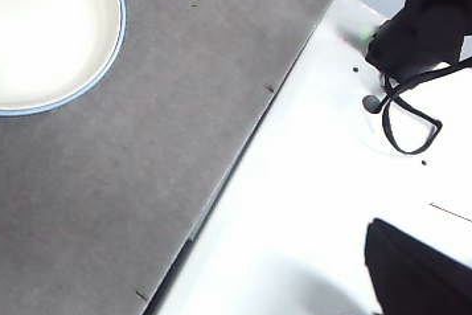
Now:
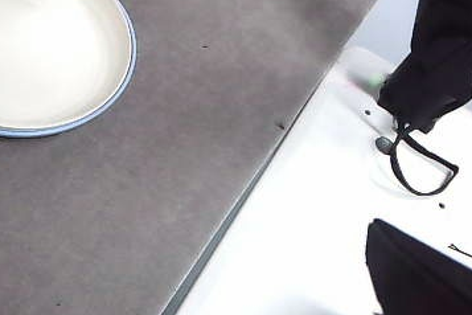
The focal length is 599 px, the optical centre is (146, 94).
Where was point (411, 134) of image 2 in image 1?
[401, 94]
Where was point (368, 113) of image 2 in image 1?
[356, 70]
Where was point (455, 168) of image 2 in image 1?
[439, 124]
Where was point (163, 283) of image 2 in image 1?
[159, 258]
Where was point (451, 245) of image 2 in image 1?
[432, 203]
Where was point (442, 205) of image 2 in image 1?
[424, 162]
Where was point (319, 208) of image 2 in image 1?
[307, 172]
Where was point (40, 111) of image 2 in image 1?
[29, 90]
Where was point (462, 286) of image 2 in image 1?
on the gripper
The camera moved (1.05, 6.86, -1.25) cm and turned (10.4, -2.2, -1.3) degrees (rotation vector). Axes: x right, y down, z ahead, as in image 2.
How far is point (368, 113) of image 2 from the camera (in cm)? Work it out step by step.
In image 1: (356, 70)
Lens distortion: small
Without the rotation = (356, 70) rotated by (-10.4, 2.2, 1.3) degrees = (384, 185)
Disparity in y = 185 - 113 = 72 px
Pixels from centre = 185 - 94 = 91 px
Depth = (focal length * move down - pixels from centre * move ahead) / disparity = (599 * 6.86 - 91 * (-1.25)) / 72 = (4109.14 - (-113.75)) / 72 = 4222.89 / 72 = 58.7 cm
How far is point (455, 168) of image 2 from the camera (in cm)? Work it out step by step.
In image 1: (439, 124)
Lens distortion: small
Without the rotation = (439, 124) rotated by (-10.4, 2.2, 1.3) degrees = (475, 244)
Disparity in y = 244 - 168 = 76 px
Pixels from centre = 244 - 94 = 150 px
Depth = (focal length * move down - pixels from centre * move ahead) / disparity = (599 * 6.86 - 150 * (-1.25)) / 76 = (4109.14 - (-187.5)) / 76 = 4296.64 / 76 = 56.5 cm
